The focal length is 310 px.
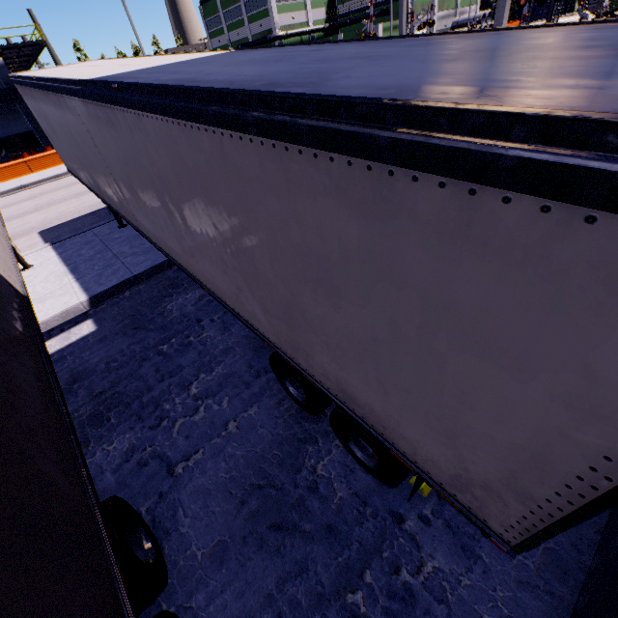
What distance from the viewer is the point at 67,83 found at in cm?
482

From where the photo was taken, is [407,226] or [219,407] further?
[219,407]

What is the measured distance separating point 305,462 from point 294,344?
184cm

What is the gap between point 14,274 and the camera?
18.9ft

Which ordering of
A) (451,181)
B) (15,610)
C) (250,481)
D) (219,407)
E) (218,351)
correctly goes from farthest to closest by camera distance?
(218,351)
(219,407)
(250,481)
(15,610)
(451,181)

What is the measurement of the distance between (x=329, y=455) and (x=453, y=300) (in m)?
3.41

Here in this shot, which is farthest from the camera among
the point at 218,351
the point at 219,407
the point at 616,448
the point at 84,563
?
the point at 218,351

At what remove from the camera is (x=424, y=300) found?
161 centimetres

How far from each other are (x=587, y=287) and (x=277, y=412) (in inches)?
170

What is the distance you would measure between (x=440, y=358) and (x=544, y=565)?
3.13 metres

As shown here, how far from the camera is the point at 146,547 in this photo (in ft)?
11.1

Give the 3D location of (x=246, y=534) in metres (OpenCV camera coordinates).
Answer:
(-0.73, 2.66, 3.64)

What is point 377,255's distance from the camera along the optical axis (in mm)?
1689

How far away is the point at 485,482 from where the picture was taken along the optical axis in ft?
6.84

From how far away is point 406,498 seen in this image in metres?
3.70

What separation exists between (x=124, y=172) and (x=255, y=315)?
11.3 ft

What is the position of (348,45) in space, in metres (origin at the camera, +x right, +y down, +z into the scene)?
(0.44, -2.97, 3.48)

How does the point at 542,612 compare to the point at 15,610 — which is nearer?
the point at 15,610

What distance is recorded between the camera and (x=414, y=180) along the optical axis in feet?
4.21

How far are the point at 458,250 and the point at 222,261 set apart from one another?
294 cm

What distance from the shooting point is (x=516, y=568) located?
3.13m

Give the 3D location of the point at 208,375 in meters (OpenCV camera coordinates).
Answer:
(-1.78, 1.17, 5.46)

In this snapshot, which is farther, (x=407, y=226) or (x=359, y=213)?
(x=359, y=213)
